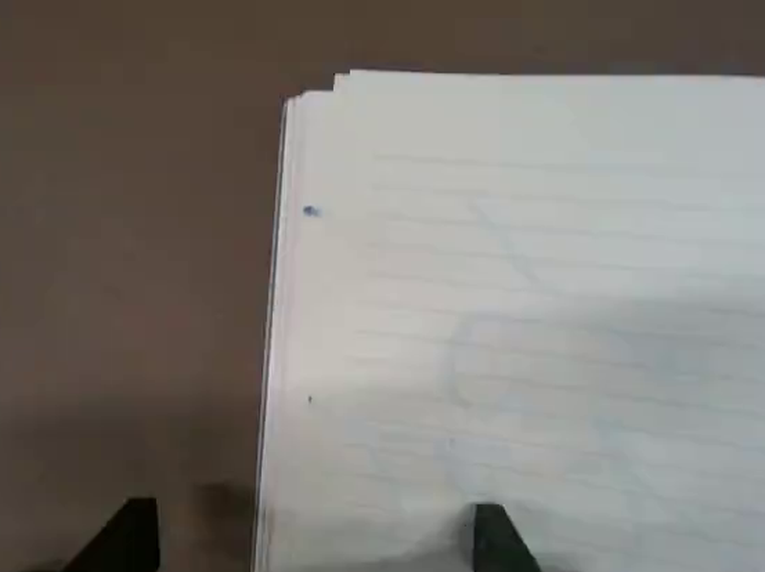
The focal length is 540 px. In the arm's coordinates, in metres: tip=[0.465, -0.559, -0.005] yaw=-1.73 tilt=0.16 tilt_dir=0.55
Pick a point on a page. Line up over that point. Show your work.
Page: at (538, 314)
Where the gripper would land: (318, 508)
Error right in the image ≈ 0.060 m
Error up in the image ≈ 0.056 m
Image right, in the arm's axes = (cos(yaw), sin(yaw)) = (cos(-1.73), sin(-1.73)) = (-0.159, -0.987)
Image up, in the arm's axes = (-sin(yaw), cos(yaw)) = (0.987, -0.159)
Move = error right × image right + error up × image up = 0.060 × (-0.159, -0.987) + 0.056 × (0.987, -0.159) = (0.046, -0.068) m
Goal = tip + move = (0.465, -0.559) + (0.046, -0.068) = (0.511, -0.627) m
Distance to move = √(0.046² + (-0.068)²) = 0.082 m
Already lined up (within 0.02 m)? 0.082 ≥ 0.02, so no
